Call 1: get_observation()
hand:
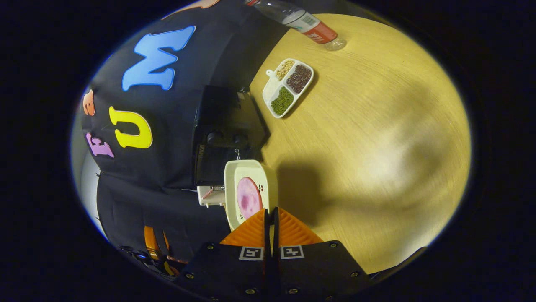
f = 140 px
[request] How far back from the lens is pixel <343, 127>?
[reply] around 7.0in
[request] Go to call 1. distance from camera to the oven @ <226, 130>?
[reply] around 11.2in
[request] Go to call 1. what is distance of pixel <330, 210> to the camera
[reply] around 7.2in
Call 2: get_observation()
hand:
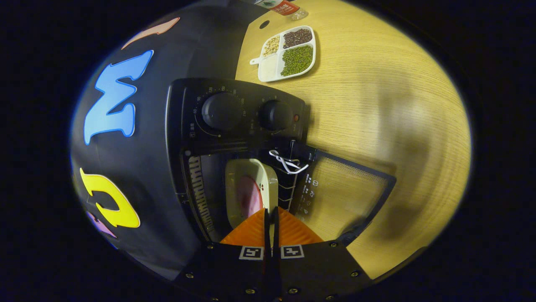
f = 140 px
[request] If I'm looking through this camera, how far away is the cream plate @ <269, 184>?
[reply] around 5.1in
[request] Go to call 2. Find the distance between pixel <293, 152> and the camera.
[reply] around 7.1in
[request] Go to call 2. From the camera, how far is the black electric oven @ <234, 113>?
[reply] around 4.2in
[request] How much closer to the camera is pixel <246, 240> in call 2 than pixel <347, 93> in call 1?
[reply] 3.5in
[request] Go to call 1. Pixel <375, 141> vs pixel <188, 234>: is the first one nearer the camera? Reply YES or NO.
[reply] YES
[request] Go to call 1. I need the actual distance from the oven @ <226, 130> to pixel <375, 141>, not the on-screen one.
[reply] around 11.1in
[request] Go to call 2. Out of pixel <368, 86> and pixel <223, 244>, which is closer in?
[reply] pixel <223, 244>
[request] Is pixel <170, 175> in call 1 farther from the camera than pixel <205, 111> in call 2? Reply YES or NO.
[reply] YES
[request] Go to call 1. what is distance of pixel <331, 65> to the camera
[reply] around 7.1in
